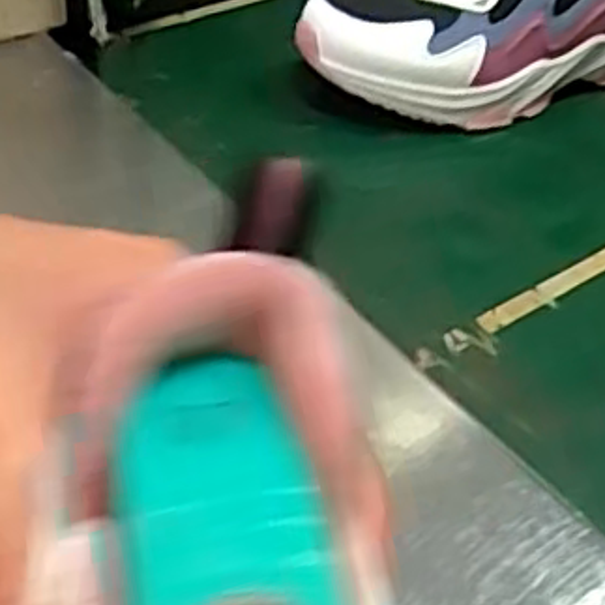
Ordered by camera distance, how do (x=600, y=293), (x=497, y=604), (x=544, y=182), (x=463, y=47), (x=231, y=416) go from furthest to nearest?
(x=544, y=182) → (x=463, y=47) → (x=600, y=293) → (x=497, y=604) → (x=231, y=416)

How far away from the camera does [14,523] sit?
0.675 feet

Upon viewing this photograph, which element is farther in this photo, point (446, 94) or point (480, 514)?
point (446, 94)

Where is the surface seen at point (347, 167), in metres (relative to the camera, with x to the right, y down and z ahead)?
(0.025, -0.074, 0.590)

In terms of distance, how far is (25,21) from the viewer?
0.576m

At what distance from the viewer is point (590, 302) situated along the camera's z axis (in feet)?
1.608

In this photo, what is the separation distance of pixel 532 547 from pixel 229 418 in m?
0.188

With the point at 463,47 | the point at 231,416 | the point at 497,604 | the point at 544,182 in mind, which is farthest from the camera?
the point at 544,182

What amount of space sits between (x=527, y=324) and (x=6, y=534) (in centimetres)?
31.2

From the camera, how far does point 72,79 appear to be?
22.45 inches

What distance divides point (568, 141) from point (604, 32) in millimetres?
76

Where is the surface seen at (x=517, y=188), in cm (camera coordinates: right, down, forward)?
(13.0, -6.9, 64.5)

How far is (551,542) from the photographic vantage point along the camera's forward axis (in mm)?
344

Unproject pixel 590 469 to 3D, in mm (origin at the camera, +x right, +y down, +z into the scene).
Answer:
(112, 65, 420)

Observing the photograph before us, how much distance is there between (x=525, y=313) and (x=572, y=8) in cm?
20.4

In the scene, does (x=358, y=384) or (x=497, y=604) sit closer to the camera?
(x=358, y=384)

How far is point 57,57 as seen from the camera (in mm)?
571

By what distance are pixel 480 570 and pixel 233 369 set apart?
173 millimetres

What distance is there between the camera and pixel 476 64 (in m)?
0.572

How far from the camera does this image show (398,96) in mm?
574

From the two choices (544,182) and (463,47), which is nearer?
(463,47)

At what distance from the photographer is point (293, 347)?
18.1 cm

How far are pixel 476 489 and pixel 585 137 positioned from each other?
1.214 feet
